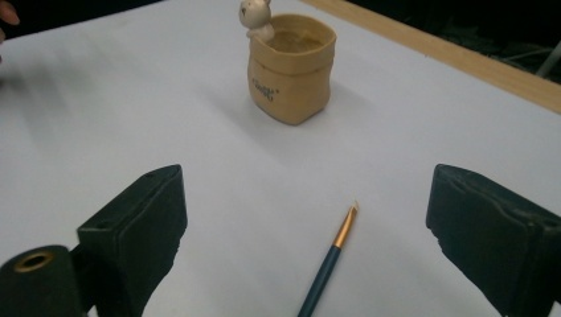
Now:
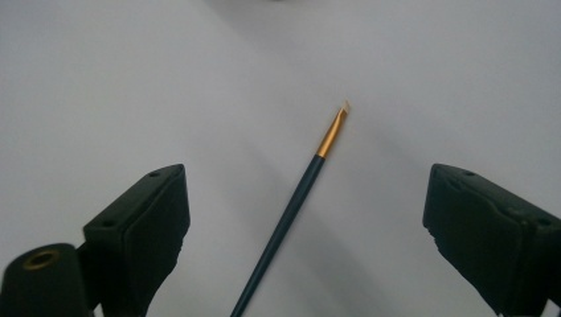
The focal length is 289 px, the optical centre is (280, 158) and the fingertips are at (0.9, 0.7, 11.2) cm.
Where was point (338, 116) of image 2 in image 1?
[349, 213]
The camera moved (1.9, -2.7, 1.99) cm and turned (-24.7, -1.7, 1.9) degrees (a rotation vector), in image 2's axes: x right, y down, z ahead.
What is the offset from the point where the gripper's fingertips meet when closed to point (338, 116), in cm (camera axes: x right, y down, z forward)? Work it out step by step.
Match in image 1: (349, 213)
Lens distortion: small
Without the rotation = (349, 213) rotated by (24.7, 1.7, -1.9) degrees = (359, 84)
Disparity in y = 84 − 116 = -32 px
Pixels from centre = 84 − 158 = -74 px
Depth = (focal length × move down − pixels from centre × move ahead) / disparity = (289 × (-2.7) − (-74) × 1.99) / (-32) = (-780.3 − (-147.26)) / (-32) = -633.04 / (-32) = 19.8 cm
Right of the camera = (x − centre x) × depth / focal length = (338 − 280) × 19.8 / 289 = 4.0 cm
Down from the camera = (y − centre y) × depth / focal length = (116 − 158) × 19.8 / 289 = -2.9 cm
From the fingertips = (right, down, depth) − fingertips = (4.0, -2.9, 19.8) − (0.9, 0.7, 11.2) = (3.1, -3.6, 8.6) cm
If I closed now, would that point be between the fingertips? no
